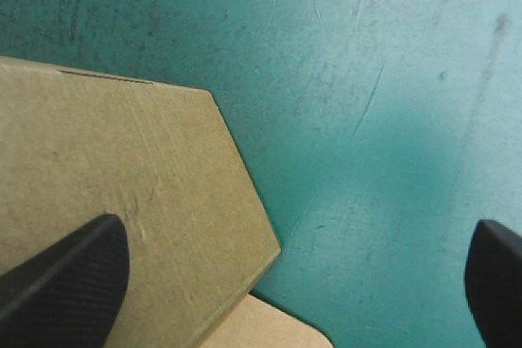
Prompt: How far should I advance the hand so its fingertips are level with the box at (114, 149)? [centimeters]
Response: 3.7 centimeters

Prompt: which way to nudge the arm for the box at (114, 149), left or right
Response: Left

